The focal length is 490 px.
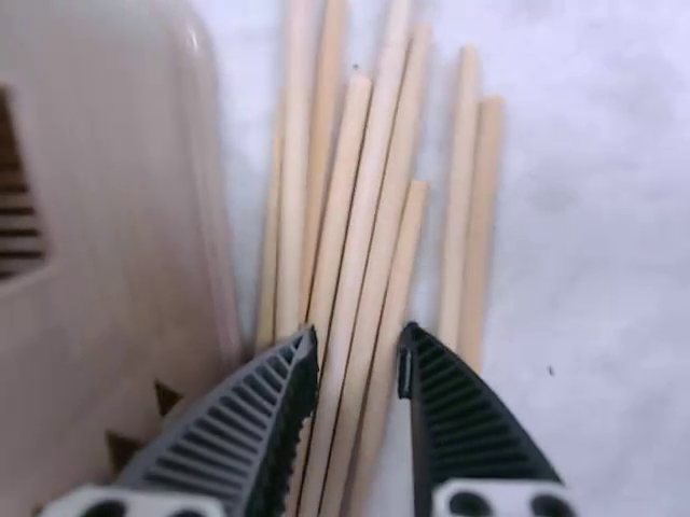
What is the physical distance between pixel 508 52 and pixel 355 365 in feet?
0.270

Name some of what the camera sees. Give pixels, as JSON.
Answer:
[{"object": "basket wall", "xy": [109, 162]}]

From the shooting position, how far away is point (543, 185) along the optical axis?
0.368 feet

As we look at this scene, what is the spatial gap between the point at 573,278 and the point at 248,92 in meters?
0.090

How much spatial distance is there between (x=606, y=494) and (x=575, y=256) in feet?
0.232

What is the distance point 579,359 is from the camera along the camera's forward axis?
0.124m

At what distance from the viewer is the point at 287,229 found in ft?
0.398

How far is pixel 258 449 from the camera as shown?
0.092 m

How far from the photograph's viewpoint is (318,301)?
0.127 metres

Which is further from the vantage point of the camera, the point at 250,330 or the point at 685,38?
the point at 250,330

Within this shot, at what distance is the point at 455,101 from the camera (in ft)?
0.356

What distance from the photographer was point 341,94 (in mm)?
115

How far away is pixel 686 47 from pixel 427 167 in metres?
0.057

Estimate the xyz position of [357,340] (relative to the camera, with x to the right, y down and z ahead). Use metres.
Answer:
(0.006, 0.023, 0.127)

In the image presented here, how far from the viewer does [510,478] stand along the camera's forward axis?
3.30 inches

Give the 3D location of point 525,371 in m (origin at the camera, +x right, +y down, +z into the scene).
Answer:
(0.049, 0.030, 0.127)
